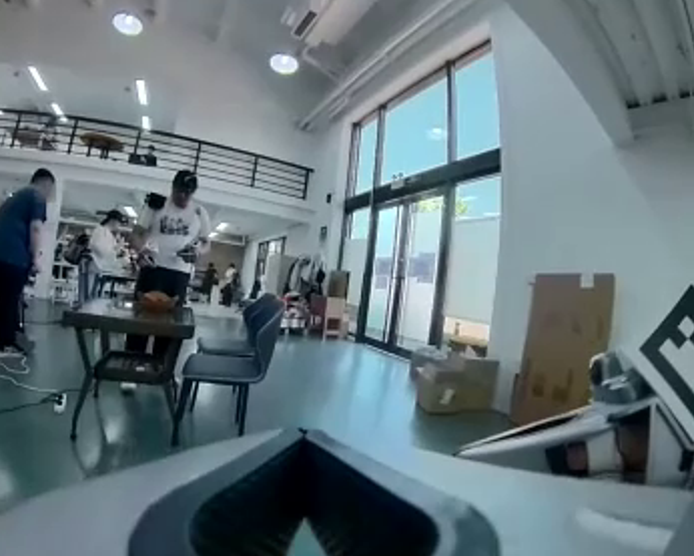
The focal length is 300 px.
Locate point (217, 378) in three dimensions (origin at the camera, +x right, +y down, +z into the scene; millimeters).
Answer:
(-601, 480, 1302)

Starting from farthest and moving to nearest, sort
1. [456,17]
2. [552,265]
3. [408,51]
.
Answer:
[408,51]
[456,17]
[552,265]

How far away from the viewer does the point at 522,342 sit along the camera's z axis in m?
2.594

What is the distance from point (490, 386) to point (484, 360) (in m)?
0.264

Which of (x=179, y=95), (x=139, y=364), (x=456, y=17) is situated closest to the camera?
(x=139, y=364)

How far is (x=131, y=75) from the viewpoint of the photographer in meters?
4.398

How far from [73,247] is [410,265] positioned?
14.486 ft

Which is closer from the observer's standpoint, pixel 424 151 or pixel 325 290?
pixel 424 151

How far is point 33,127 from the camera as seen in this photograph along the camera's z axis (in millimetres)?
3588

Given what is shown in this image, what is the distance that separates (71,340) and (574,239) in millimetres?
4756

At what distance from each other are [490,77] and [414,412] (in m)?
3.975

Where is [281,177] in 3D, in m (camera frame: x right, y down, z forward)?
(-1.355, -2.161, 6.183)

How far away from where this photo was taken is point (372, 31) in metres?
4.351

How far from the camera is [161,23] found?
4.296 meters

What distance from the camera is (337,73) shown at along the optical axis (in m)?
5.009

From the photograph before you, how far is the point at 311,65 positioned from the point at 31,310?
20.862 feet

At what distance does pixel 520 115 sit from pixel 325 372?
3.341 metres

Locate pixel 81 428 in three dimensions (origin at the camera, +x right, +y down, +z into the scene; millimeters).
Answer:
(-1317, 779, 1082)

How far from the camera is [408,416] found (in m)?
2.249

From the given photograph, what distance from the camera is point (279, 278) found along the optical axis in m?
5.970

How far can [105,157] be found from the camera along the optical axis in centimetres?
454.8

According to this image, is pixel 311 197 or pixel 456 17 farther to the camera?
pixel 311 197

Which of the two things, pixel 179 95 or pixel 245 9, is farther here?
pixel 179 95
